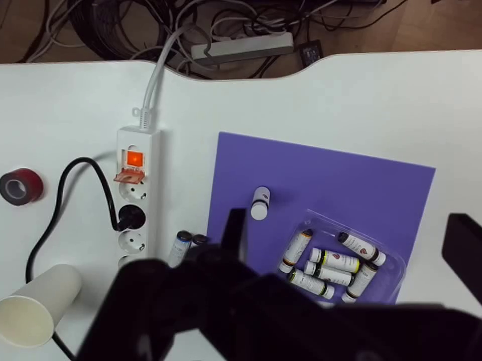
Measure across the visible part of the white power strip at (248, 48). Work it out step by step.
Physical size ≈ 35.6 cm
Edge pixels: (192, 56), (293, 42)
Apparent size = √((293 − 192)² + (56 − 42)²) = 102 px
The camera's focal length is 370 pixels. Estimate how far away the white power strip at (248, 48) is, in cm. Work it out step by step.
Distance = focal length × physical size ÷ apparent size = 370 × 35.6 ÷ 102 = 129.1 cm
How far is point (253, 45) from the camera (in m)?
1.262
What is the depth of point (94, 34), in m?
1.324
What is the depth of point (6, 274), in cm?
61.1
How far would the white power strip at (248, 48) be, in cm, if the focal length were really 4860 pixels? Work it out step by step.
Distance = focal length × physical size ÷ apparent size = 4860 × 35.6 ÷ 102 = 1696.2 cm
